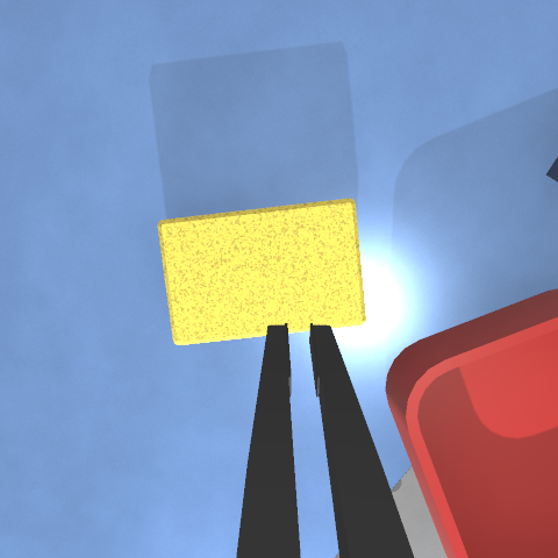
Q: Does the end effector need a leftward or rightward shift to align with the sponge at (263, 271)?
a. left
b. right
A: a. left
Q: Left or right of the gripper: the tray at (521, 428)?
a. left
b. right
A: b. right
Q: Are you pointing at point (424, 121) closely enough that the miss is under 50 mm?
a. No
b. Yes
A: a. No
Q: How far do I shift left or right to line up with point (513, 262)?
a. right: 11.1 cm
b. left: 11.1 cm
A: a. right: 11.1 cm
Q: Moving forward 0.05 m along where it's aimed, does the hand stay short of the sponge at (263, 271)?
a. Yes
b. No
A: a. Yes
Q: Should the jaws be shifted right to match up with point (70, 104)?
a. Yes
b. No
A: b. No
